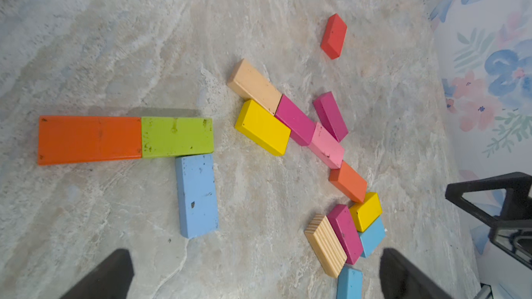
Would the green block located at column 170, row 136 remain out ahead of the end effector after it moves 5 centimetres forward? yes
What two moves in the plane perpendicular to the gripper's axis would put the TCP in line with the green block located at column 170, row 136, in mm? 68 to the left, 22 down
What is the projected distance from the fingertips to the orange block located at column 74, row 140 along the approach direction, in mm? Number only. 80
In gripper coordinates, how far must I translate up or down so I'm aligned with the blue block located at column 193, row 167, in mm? 47 down
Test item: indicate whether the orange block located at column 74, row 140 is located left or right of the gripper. left
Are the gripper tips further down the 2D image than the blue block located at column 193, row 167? yes
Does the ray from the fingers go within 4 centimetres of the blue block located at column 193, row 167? no
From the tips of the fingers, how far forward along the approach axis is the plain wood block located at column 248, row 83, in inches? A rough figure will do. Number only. 7
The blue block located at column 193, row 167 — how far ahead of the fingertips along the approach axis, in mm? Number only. 108
